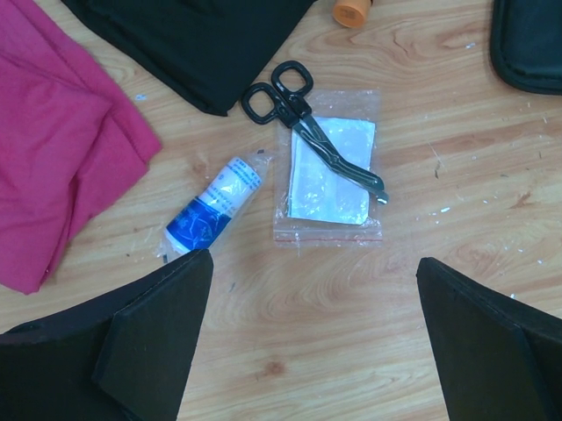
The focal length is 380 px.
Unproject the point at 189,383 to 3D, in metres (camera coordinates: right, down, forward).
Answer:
(-0.073, 0.139, 0.308)

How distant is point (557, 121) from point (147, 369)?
0.388 meters

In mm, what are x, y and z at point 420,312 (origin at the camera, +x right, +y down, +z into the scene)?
(120, 88, 314)

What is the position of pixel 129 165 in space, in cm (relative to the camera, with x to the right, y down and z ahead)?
(-11.6, -3.5, 30.3)

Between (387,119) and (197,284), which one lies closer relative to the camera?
(197,284)

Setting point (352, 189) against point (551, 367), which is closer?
point (551, 367)

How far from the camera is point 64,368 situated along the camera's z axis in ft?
0.219

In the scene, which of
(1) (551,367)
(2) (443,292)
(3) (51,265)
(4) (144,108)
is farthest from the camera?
(4) (144,108)

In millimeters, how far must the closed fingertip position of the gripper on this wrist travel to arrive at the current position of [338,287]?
175

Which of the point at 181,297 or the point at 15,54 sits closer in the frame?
the point at 181,297

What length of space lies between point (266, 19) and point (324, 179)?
0.138 m

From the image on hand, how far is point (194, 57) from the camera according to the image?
0.989 feet

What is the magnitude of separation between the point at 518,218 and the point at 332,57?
0.219 meters

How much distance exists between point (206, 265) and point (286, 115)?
198mm

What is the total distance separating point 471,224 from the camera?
32.0cm

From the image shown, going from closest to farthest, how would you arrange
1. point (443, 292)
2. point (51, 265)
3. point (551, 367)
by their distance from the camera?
point (551, 367)
point (443, 292)
point (51, 265)

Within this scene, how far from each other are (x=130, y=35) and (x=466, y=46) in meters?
0.285

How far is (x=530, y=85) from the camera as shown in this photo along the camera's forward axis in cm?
30.3

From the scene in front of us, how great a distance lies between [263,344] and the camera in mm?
311

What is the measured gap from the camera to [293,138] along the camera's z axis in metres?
0.317

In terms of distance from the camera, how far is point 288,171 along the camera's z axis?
12.49 inches

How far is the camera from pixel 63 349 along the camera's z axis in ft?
0.219

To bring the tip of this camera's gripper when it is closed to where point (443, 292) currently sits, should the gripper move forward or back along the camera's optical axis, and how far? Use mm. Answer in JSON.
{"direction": "back", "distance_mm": 33}

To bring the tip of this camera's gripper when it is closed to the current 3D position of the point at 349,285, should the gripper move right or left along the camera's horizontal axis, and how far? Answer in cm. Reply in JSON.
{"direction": "right", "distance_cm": 4.5}

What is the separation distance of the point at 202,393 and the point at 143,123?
22.0 cm

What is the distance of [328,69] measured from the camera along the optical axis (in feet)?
1.065

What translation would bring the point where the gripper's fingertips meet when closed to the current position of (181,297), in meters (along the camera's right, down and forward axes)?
(-0.044, 0.007, -0.028)
